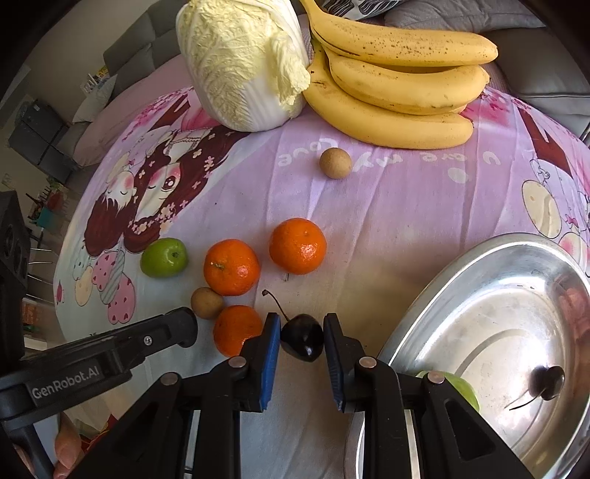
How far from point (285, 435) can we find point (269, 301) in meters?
0.098

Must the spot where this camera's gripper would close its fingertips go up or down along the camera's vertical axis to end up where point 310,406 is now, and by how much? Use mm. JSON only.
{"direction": "down", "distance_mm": 58}

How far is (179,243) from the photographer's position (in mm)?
173

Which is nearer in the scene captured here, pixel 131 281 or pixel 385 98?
pixel 385 98

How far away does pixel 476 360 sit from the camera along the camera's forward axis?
10.5cm

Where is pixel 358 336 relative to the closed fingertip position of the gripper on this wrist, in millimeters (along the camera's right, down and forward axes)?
(36, 11, 3)

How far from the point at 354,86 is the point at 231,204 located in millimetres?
145

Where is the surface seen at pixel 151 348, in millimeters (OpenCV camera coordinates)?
(-80, 48, 97)

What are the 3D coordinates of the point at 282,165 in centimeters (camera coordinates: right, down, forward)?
(-1.5, -8.2, 18.5)

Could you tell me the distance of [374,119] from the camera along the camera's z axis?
6.06 inches

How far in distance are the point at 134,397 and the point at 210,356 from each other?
0.407 feet

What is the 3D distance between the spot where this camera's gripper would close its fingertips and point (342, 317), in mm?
28

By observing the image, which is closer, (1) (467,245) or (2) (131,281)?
(1) (467,245)

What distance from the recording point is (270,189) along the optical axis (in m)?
0.180

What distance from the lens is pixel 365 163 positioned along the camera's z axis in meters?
0.170

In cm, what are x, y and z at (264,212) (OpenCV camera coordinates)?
(-2.7, -3.7, 17.5)

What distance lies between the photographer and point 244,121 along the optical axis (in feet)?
0.602

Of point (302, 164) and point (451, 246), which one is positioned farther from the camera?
point (302, 164)

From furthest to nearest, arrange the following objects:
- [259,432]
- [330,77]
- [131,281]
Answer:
[131,281]
[330,77]
[259,432]

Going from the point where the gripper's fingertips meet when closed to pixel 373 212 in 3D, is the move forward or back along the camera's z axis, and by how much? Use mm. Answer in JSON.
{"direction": "forward", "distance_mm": 24}

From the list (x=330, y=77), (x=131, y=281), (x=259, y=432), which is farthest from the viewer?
(x=131, y=281)

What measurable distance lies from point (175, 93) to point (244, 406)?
22.68 inches

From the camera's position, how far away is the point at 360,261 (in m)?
0.147

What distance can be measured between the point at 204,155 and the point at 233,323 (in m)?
0.197

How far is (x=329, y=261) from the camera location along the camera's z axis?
0.153m

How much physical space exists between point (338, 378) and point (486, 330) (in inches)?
4.61

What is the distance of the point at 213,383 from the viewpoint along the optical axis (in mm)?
66
